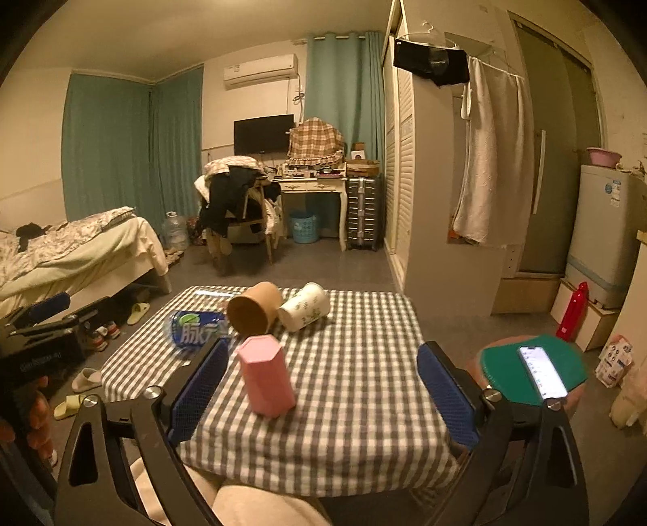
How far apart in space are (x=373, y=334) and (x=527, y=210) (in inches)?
49.89

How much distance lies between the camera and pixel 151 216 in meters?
3.023

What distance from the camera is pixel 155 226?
10.170ft

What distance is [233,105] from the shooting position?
241.9 cm

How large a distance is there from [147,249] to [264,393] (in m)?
1.600

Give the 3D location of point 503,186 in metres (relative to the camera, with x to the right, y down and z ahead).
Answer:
(0.907, -0.431, 0.965)

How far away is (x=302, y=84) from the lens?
2244 mm

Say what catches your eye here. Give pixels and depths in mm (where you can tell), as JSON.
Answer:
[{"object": "checked table", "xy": [356, 388], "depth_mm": 324}, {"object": "phone", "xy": [541, 372]}, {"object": "brown paper cup", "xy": [252, 313], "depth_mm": 470}, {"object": "pink faceted cup", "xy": [265, 380], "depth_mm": 261}, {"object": "white printed cup", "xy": [305, 306], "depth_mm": 445}]

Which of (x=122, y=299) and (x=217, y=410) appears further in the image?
(x=122, y=299)

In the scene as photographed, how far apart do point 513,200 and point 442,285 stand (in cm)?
62.1

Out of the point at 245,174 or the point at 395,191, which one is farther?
the point at 395,191

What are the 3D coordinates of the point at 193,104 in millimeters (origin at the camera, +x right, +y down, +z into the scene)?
(-1770, -2257, 2476)

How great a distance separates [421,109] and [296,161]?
5.492 feet

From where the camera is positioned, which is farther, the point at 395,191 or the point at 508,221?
the point at 395,191

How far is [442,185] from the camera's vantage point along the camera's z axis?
1071 millimetres

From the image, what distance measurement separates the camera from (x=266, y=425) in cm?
26.7

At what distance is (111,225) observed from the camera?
1062 millimetres

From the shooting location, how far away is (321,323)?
47.6cm
